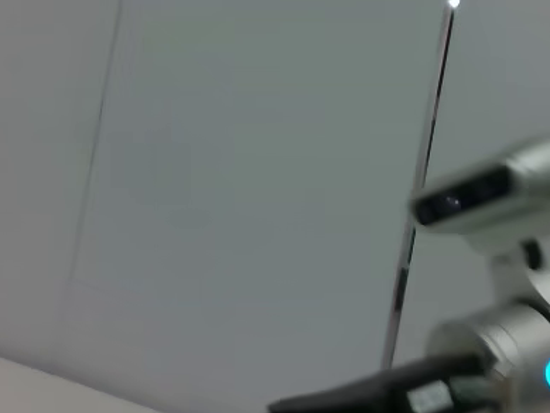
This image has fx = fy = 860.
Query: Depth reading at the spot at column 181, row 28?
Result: 958 millimetres.
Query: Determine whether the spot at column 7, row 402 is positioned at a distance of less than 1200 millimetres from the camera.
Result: Yes.
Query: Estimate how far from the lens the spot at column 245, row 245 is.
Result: 920 millimetres.
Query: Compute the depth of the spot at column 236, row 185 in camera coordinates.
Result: 926 millimetres.
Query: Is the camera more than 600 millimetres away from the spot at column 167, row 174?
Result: Yes.
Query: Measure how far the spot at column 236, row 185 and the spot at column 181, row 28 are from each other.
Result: 192 millimetres.
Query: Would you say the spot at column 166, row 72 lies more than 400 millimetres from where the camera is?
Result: Yes.
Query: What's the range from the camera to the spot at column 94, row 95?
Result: 995 millimetres.
